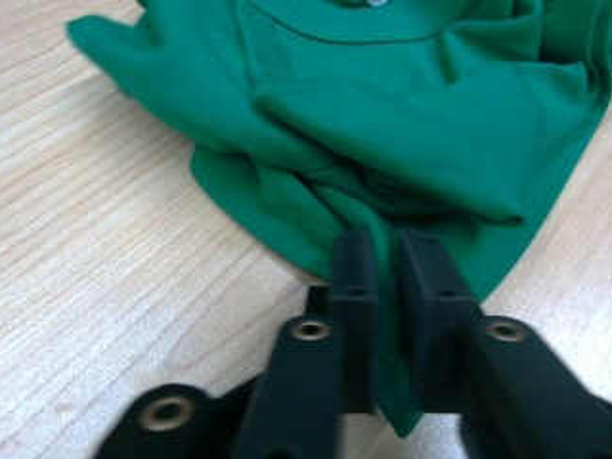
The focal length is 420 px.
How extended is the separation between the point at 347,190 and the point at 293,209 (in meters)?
0.014

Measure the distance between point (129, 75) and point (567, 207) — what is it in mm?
129

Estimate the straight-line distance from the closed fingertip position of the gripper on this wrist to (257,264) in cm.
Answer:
3.3

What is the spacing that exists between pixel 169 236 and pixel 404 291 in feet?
0.232

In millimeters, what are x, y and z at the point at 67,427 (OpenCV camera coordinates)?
(-54, 45, 98)

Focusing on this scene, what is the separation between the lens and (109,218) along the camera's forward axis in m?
0.126

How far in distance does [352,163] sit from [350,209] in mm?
11

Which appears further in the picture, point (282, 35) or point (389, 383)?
point (282, 35)

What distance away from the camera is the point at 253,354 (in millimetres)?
105

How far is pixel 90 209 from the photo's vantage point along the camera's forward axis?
0.128 metres

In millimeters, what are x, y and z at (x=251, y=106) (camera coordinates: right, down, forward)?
(-12, -28, 94)

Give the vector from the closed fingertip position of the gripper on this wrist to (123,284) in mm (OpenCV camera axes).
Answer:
(-68, 7, 3)

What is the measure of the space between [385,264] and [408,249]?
0.42 inches

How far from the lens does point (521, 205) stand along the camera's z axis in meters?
0.094

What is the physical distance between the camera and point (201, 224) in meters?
0.124

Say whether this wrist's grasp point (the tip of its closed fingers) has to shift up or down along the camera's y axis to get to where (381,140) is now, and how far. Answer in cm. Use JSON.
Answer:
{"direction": "up", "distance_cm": 2.7}

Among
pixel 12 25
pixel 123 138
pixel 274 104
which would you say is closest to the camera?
pixel 274 104

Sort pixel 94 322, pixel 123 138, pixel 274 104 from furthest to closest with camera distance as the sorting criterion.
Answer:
pixel 123 138
pixel 94 322
pixel 274 104

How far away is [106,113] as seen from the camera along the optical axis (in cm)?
14.7

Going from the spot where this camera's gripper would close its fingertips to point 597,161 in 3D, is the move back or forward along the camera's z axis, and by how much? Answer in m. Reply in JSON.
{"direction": "forward", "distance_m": 0.021}

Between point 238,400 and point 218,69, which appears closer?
point 238,400

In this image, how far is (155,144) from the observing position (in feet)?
0.458

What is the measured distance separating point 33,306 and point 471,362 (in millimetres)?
108

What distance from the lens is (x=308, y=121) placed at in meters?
0.089

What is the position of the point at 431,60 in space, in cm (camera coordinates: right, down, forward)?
(4.5, -6.1, 14.6)

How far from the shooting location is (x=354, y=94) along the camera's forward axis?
3.68 inches

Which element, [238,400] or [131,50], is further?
[131,50]
